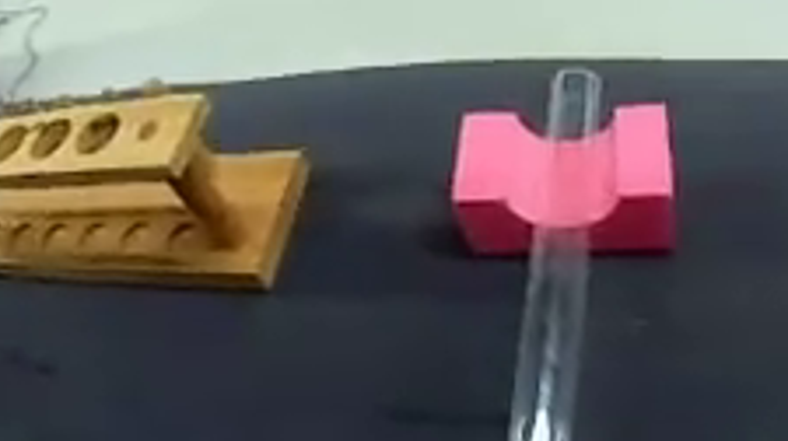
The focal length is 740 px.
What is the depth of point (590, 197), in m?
0.275
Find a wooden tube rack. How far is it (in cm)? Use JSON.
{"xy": [194, 208], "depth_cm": 28.3}
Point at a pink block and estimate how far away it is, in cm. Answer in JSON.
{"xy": [516, 190], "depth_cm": 26.9}
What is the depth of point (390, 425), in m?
0.258
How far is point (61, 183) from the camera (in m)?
0.260
